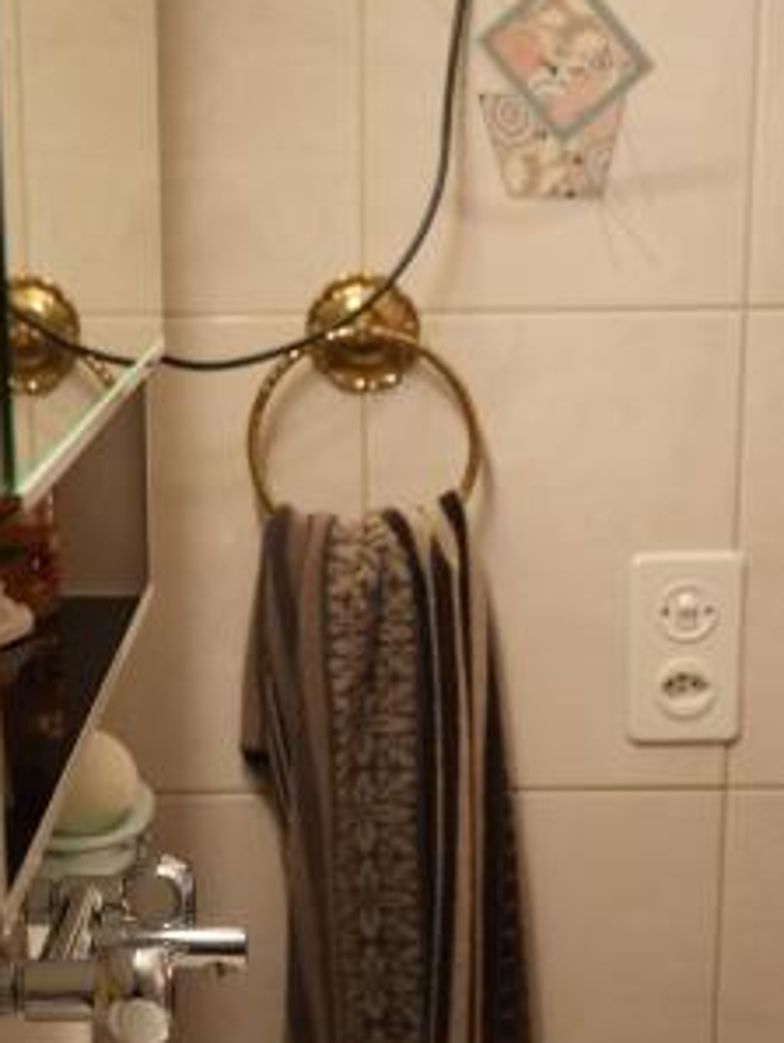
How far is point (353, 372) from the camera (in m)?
1.507
